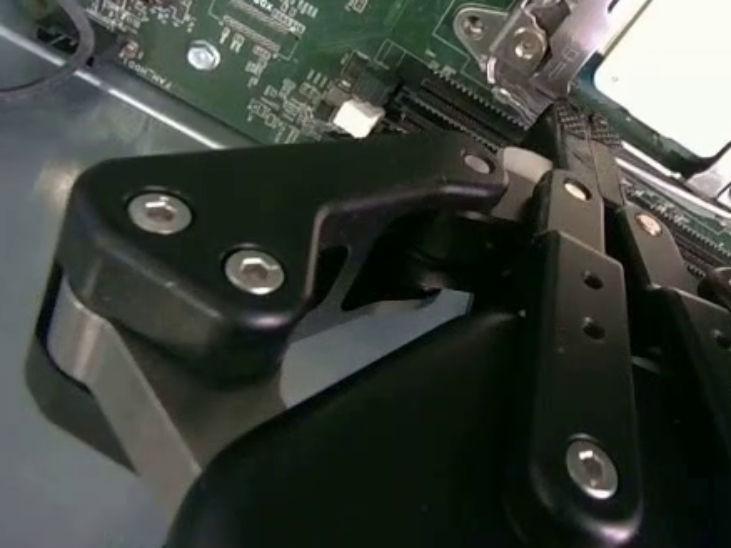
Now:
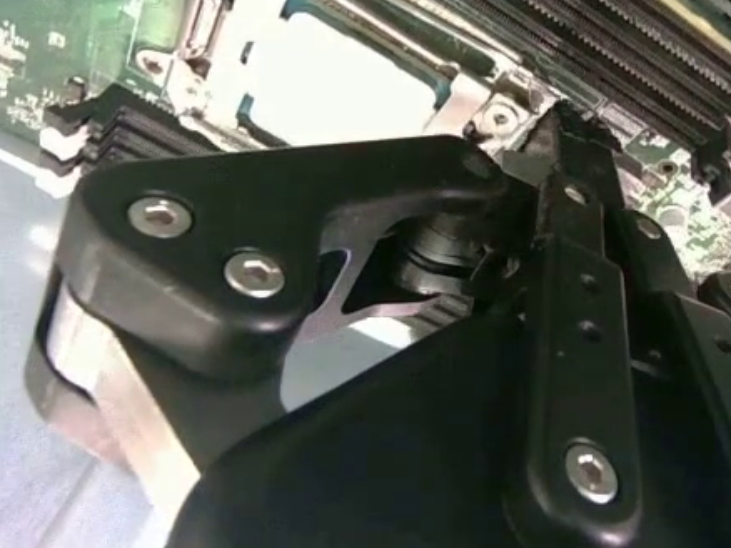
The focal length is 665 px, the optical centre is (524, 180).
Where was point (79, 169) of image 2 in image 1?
hidden
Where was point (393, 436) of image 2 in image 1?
on the gripper
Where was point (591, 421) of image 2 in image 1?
on the gripper
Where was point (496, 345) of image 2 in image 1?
on the gripper
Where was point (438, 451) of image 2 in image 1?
on the gripper
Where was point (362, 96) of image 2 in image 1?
out of view
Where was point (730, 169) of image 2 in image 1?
out of view
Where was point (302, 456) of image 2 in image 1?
on the gripper
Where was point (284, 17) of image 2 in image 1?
out of view
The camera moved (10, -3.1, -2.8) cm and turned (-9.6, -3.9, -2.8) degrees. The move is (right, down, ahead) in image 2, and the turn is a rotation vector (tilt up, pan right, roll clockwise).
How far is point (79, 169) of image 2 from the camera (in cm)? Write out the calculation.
In image 1: hidden, so can't triangulate
Depth ≈ 19.4 cm
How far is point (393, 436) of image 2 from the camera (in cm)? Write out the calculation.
In image 1: it moves with the camera, so can't triangulate
Depth ≈ 6.4 cm
